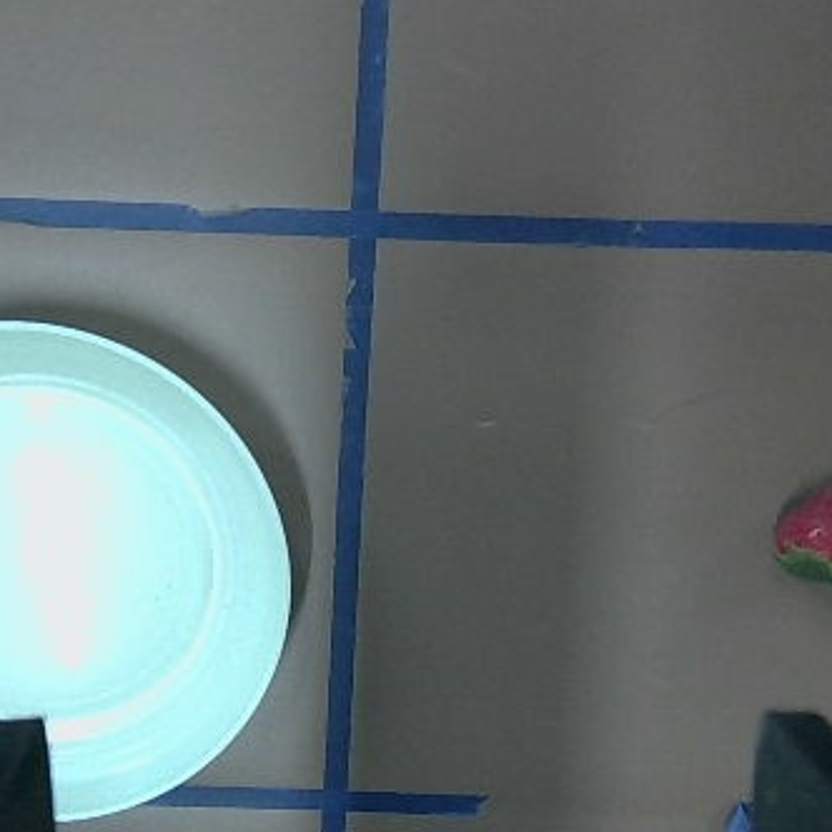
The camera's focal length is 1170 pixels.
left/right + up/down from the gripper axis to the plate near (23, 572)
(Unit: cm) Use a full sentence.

The sideways and vertical offset from the gripper's axis to the plate near (23, 572) is 13.1 cm left and 6.5 cm down.

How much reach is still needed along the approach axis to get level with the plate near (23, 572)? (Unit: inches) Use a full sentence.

Depth-wise, along the approach, the plate near (23, 572) lies in front of the fingers by 11.3 in.

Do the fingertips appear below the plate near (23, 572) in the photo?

Yes.

